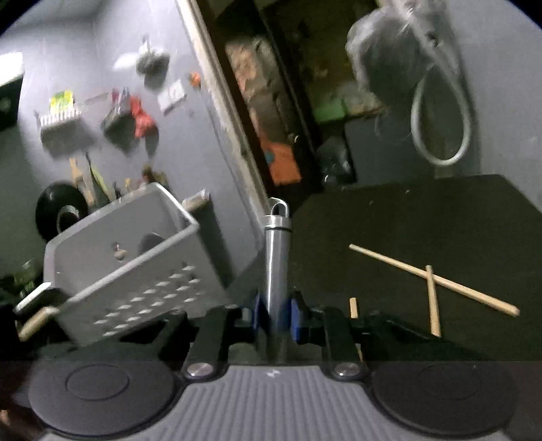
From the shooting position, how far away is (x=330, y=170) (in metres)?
1.726

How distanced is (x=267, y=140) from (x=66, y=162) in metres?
1.321

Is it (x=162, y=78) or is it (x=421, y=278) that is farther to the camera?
(x=162, y=78)

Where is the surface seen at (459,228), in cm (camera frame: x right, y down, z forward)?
(25.4, -1.2, 28.0)

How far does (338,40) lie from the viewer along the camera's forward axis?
1.469 metres

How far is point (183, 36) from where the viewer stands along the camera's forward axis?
2.506 feet

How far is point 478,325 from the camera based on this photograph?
15.2 cm

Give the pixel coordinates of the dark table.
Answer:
(423, 217)

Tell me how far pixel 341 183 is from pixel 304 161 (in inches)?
12.15

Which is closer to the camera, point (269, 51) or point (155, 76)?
point (155, 76)

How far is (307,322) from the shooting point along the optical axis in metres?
0.097

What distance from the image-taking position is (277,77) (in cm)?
140.7

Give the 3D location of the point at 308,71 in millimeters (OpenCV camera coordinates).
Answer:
(262, -1334, 1695)

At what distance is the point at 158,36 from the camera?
0.794 metres

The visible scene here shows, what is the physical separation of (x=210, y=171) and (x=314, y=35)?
5.005 ft

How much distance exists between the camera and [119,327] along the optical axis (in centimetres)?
12.7

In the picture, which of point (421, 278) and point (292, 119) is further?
point (292, 119)

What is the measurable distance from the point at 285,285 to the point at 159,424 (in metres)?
0.100
